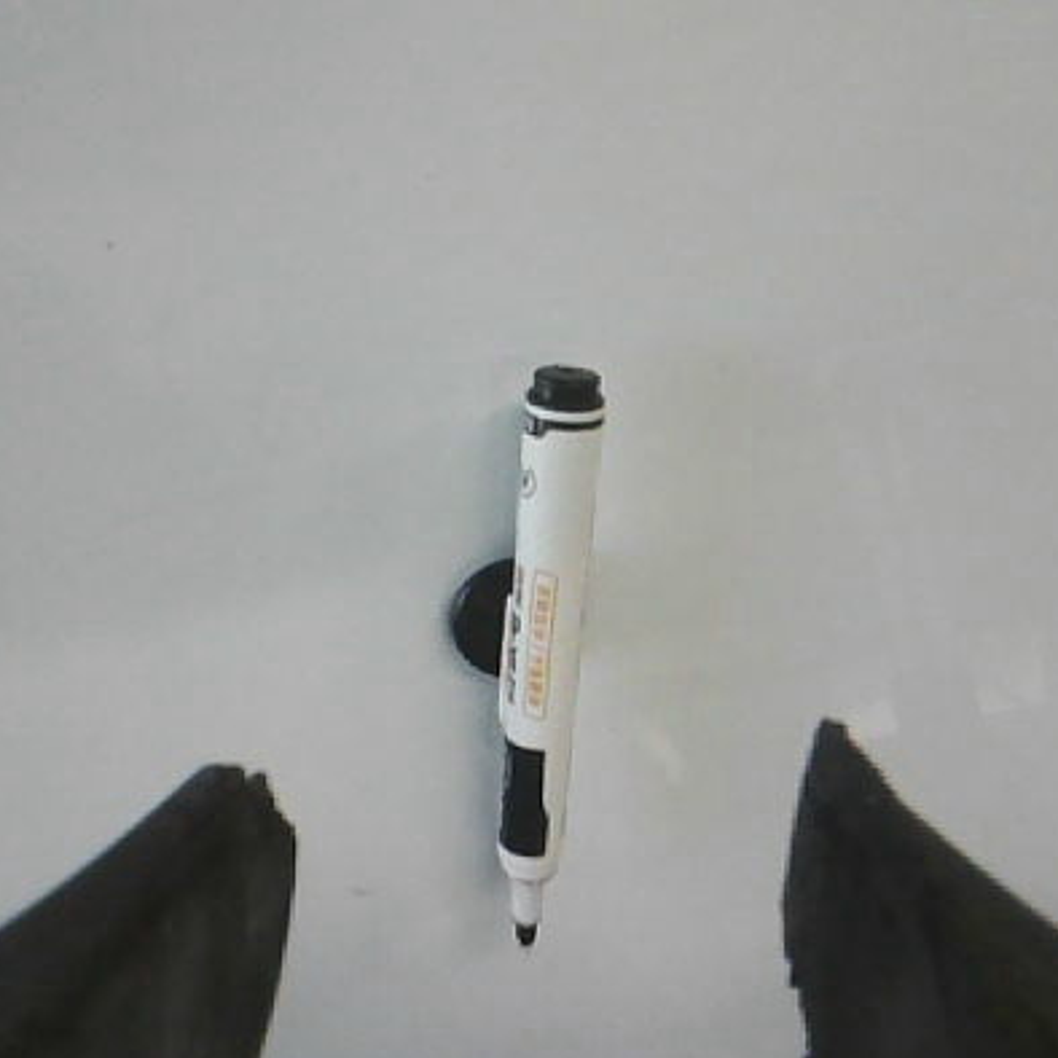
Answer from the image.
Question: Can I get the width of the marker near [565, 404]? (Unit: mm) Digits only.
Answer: 16

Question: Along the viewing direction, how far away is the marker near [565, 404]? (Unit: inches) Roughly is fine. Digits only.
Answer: 10

